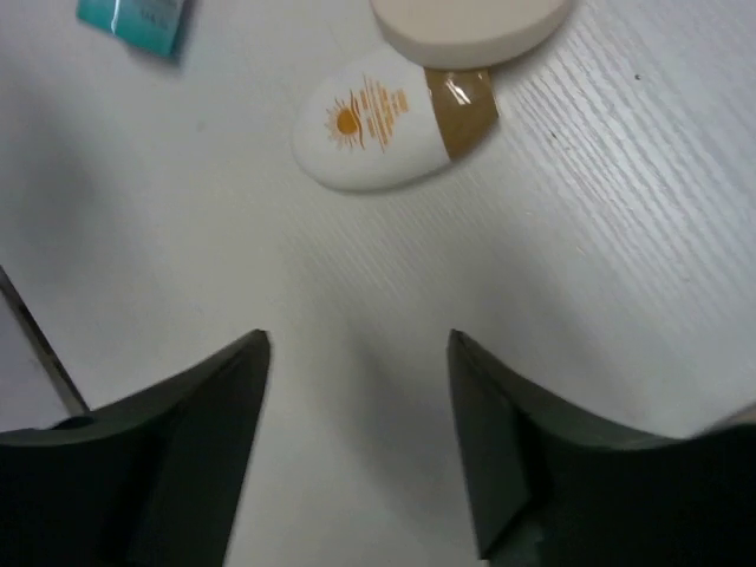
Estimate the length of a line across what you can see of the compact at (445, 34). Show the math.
Real size ≈ 6.5 cm
Edges: (384, 34), (548, 34)
Size in pixels = 548 - 384 = 164 px
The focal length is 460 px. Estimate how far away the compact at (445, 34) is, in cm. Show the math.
Depth = focal length · real size / size in pixels = 460 · 6.5 / 164 = 18.2 cm
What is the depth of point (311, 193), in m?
0.242
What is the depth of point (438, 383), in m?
0.233
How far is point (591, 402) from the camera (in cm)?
20.9
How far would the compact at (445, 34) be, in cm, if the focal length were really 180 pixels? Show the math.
Depth = focal length · real size / size in pixels = 180 · 6.5 / 164 = 7.1 cm
